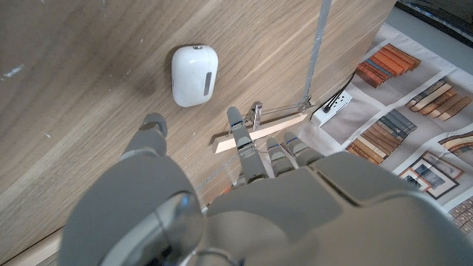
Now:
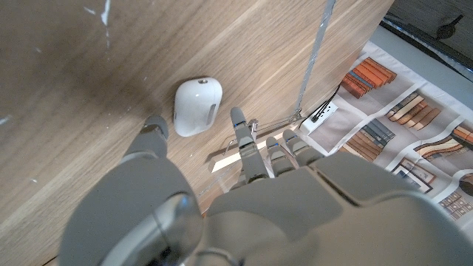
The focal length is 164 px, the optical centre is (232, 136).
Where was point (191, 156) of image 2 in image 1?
[194, 134]
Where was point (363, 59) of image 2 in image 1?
[383, 46]
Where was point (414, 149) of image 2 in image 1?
[439, 142]
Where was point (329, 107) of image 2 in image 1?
[342, 97]
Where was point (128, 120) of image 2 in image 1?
[128, 84]
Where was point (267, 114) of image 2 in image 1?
[272, 97]
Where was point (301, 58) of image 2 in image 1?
[305, 34]
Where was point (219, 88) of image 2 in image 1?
[214, 55]
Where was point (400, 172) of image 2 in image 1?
[422, 166]
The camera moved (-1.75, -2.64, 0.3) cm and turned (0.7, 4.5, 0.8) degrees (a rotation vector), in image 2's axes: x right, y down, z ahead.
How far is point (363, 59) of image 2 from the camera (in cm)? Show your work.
In image 1: (383, 46)
Lens distortion: small, but non-square pixels can throw off triangulation
Depth ≈ 65.8 cm
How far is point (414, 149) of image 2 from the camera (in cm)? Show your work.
In image 1: (439, 142)
Lens distortion: small
Without the rotation = (439, 142) rotated by (-0.7, -4.5, -0.8) degrees = (409, 141)
Disparity in y = 141 - 149 = -8 px, too small to triangulate
Depth ≈ 57.5 cm
